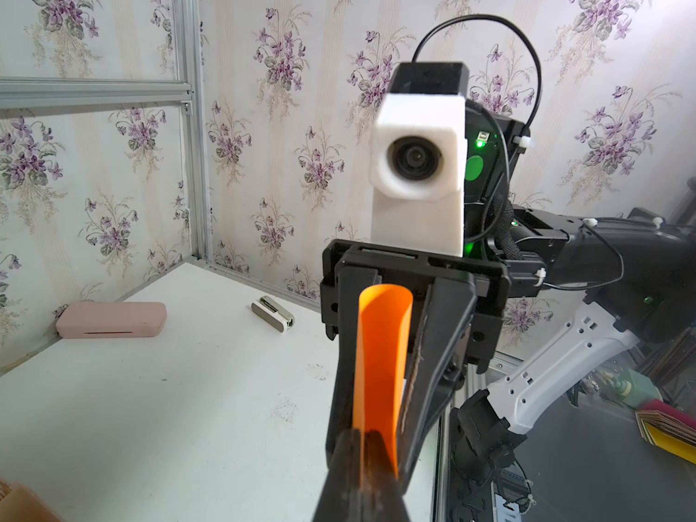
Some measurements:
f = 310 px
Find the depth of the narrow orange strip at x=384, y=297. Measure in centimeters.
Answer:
Approx. 9.6 cm.
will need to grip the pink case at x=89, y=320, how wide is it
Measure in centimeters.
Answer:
Approx. 7.0 cm.
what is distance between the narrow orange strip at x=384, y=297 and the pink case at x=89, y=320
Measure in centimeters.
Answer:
Approx. 71.6 cm.
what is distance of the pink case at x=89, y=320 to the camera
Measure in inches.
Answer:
Approx. 22.8 in.
